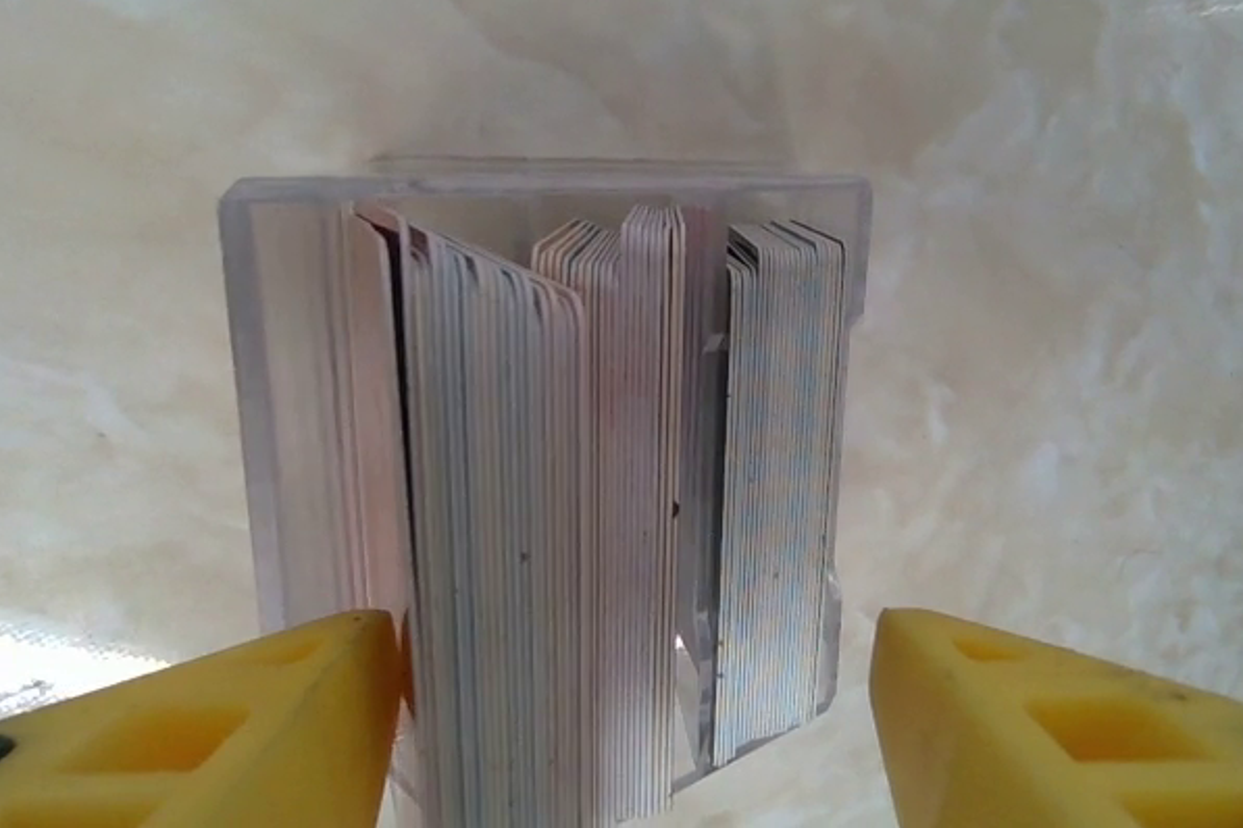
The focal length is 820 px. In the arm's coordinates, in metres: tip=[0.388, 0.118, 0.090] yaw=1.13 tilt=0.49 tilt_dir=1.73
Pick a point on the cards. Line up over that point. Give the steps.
Cards: at (571, 498)
Spot straight below the gripper: (611, 616)
Gap right in the image ≈ -0.005 m
Gap up in the image ≈ 0.017 m
Image right, in the arm's axes = (cos(yaw), sin(yaw)) = (cos(1.13), sin(1.13)) = (0.427, 0.904)
Image up, in the arm's axes = (-sin(yaw), cos(yaw)) = (-0.904, 0.427)
Move = gap right · image right + gap up · image up = -0.005 · (0.427, 0.904) + 0.017 · (-0.904, 0.427) = (-0.018, 0.003) m
Target = tip + move = (0.388, 0.118) + (-0.018, 0.003) = (0.370, 0.121) m
Length of the move = √((-0.018)² + 0.003²) = 0.018 m
Lined up to begin with (within 0.02 m)? 0.018 < 0.02, so yes
